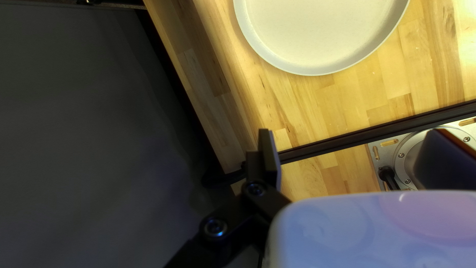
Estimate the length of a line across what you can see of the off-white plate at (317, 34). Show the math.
True size ~ 21.4 cm
Edges: (245, 38), (387, 38)
Size in the image = 387 - 245 = 142 px
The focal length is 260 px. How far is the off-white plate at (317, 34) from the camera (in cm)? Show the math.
Distance from the camera = focal length * true size / size in the image = 260 * 21.4 / 142 = 39.2 cm
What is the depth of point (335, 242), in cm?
6.5
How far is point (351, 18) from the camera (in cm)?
39.8
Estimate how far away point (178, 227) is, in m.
0.534
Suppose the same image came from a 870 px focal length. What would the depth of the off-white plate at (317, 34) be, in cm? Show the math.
Distance from the camera = focal length * true size / size in the image = 870 * 21.4 / 142 = 131.1 cm
